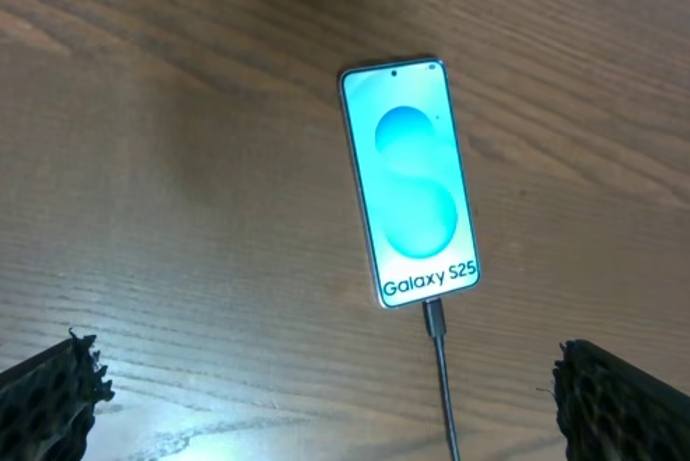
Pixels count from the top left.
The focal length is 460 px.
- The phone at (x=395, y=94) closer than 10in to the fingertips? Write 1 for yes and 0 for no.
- 1
